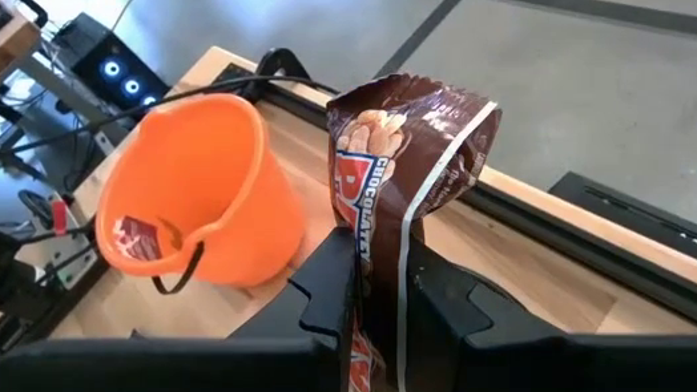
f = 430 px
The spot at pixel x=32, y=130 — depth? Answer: around 237.0 cm
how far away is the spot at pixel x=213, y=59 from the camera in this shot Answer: around 66.3 cm
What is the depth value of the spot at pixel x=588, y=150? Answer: around 122.4 cm
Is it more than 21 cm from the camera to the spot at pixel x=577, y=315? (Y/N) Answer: Y
